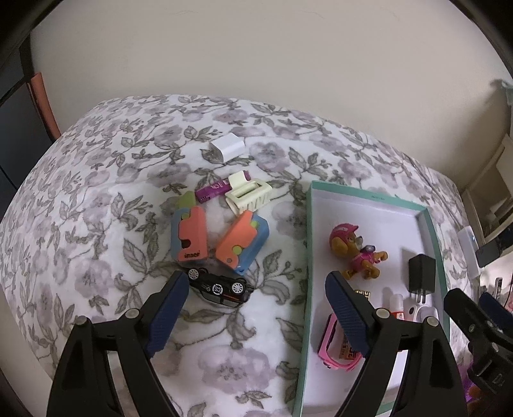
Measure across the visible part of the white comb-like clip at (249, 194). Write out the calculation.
True size: about 5.2 cm
Endpoints: (230, 191), (270, 199)
Apparent size = sqrt((270 - 230)^2 + (199 - 191)^2) = 41 px
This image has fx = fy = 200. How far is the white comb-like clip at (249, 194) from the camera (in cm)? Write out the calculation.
Depth = focal length * true size / apparent size = 200 * 5.2 / 41 = 25.4 cm
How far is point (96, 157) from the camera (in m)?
0.304
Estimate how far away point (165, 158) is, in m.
0.301
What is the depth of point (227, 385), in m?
0.145
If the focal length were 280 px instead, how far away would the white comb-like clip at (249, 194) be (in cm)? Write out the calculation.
Depth = focal length * true size / apparent size = 280 * 5.2 / 41 = 35.5 cm
